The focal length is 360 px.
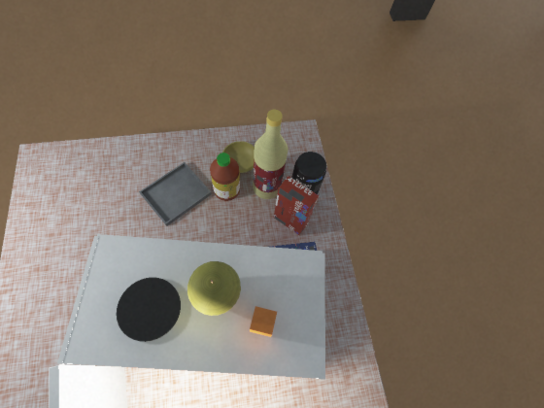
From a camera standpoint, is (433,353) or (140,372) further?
(433,353)

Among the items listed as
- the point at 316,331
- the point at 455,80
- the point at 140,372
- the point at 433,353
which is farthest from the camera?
the point at 455,80

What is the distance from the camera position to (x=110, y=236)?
0.58 m

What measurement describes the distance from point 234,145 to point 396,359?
1.05 m

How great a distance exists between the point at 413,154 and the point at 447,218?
0.36 meters

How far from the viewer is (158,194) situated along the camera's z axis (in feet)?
3.07

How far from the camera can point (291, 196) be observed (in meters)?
0.77

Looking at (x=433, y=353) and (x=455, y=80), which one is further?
(x=455, y=80)

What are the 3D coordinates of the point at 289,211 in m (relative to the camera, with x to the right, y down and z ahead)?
(0.040, 0.017, 0.840)

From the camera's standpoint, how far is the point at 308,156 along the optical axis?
0.87m

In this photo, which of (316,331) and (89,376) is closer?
(316,331)

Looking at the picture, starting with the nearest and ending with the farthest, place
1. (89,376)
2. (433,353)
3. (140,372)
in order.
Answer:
(89,376) < (140,372) < (433,353)

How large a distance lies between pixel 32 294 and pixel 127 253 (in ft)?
1.36

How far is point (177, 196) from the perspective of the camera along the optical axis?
3.074ft

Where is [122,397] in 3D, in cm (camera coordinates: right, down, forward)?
(-29.6, 38.5, 71.7)

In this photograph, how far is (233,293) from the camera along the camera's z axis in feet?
1.64

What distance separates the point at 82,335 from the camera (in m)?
0.52

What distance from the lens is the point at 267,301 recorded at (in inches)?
21.80

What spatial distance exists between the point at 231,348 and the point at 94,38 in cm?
209.4

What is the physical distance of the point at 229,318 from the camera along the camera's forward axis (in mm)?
540

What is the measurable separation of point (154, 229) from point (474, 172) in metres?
1.60

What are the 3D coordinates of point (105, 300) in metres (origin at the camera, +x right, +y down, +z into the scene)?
(-0.250, 0.145, 0.540)

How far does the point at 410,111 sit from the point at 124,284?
5.921ft
